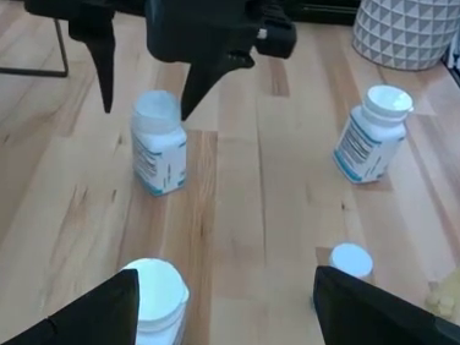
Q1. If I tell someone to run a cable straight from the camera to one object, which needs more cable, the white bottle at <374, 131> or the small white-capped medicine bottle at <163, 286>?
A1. the white bottle

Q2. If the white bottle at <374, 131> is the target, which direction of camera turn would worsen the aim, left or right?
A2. left

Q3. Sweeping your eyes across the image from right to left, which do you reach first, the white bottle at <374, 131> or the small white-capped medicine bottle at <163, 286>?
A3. the white bottle

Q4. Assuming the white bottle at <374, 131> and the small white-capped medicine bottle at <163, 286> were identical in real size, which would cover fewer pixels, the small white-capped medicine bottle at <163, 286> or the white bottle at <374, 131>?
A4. the white bottle

